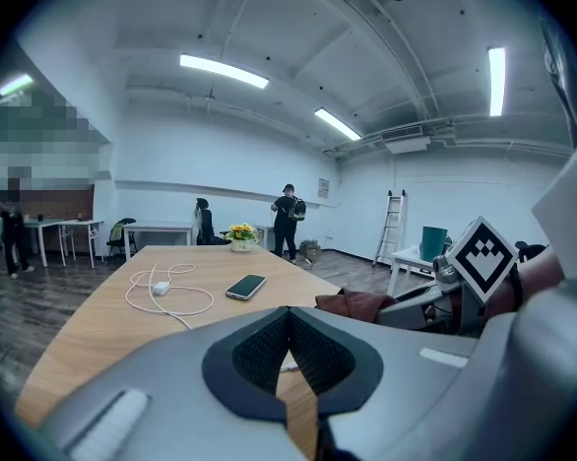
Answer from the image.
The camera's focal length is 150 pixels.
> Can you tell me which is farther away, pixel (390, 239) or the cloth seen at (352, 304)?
pixel (390, 239)
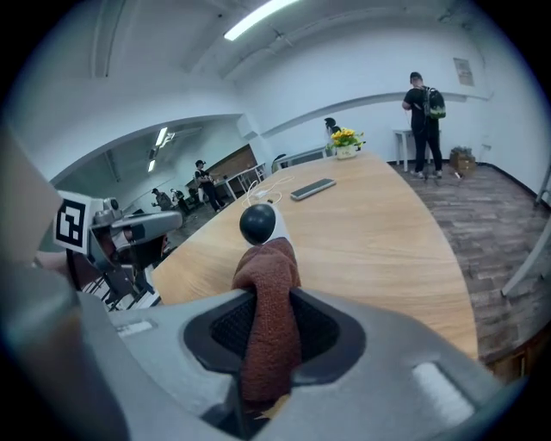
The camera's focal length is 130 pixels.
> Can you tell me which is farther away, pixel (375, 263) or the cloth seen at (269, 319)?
pixel (375, 263)
